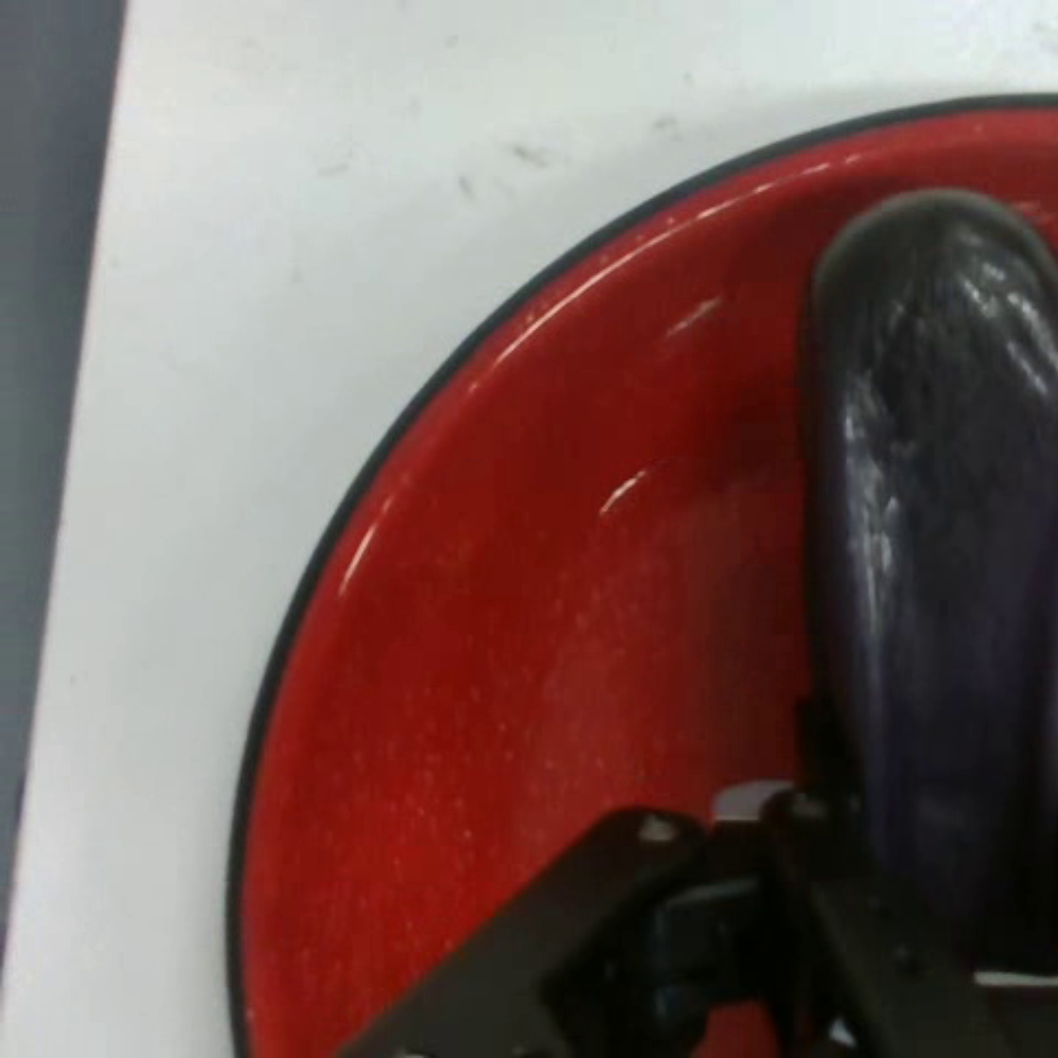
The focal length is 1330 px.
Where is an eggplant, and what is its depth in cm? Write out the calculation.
Location: (948, 554)
Edges: (940, 190), (957, 937)
Size in the image = sqrt((957 - 940)**2 + (937 - 190)**2) = 747 px
True size ~ 9.0 cm
Distance from the camera = focal length * true size / size in the image = 1330 * 9.0 / 747 = 16.0 cm
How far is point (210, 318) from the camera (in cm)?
25.6
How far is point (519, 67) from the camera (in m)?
0.26
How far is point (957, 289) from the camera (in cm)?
15.4
